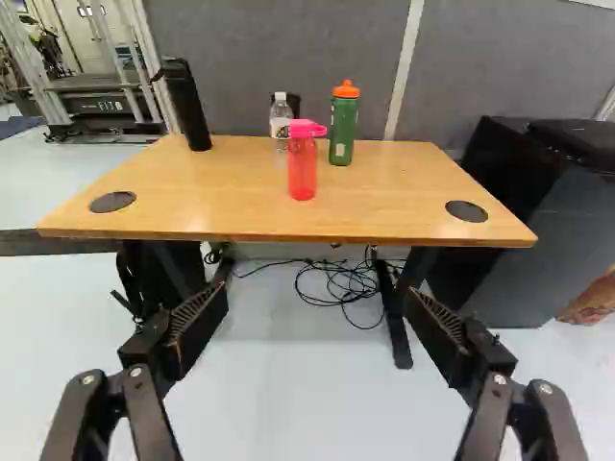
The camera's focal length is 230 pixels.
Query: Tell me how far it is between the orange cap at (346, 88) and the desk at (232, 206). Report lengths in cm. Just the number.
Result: 42.4
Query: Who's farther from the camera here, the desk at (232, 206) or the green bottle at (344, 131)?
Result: green bottle
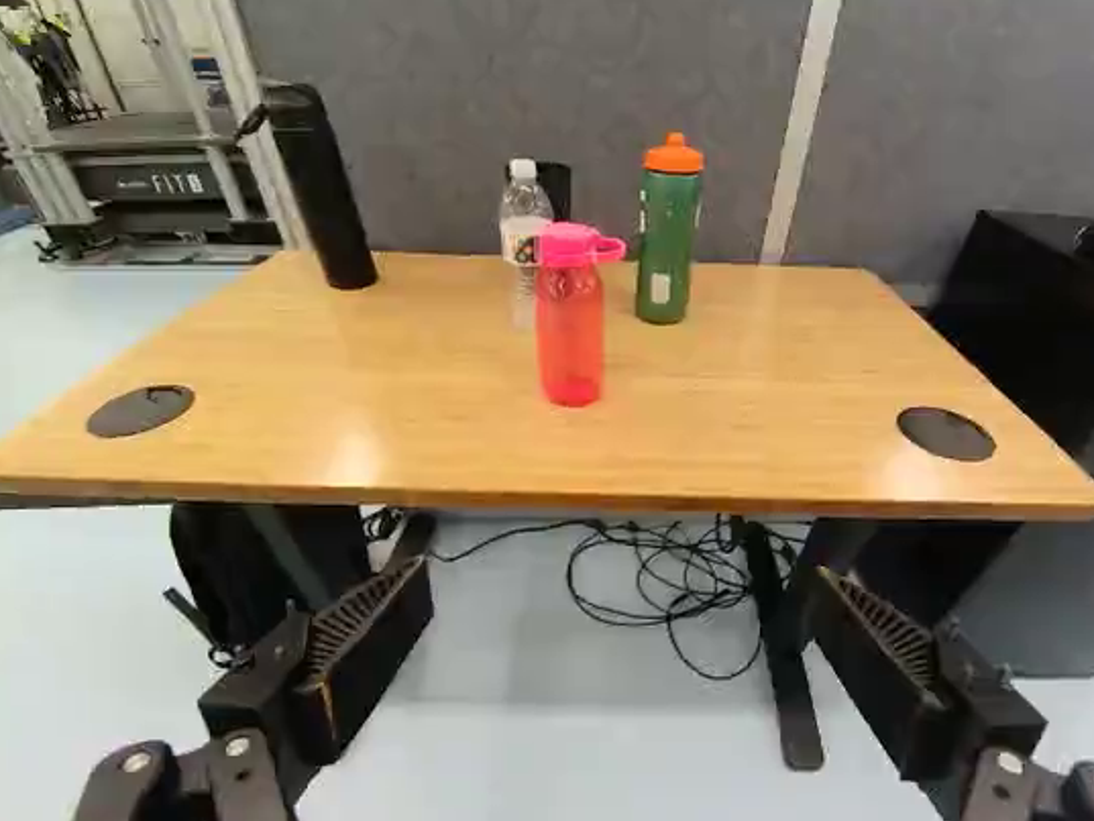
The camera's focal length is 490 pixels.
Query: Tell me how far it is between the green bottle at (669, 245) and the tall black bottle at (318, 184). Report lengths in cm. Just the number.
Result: 47.6
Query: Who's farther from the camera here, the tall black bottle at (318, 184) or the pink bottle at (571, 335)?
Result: tall black bottle
